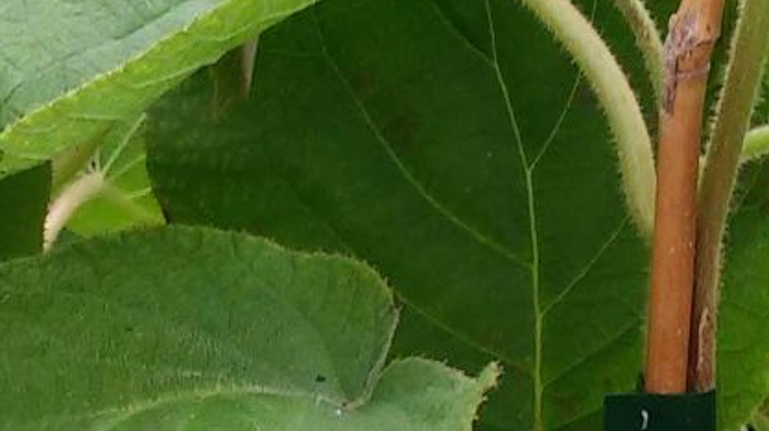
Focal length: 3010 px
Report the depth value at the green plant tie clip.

23.6 inches

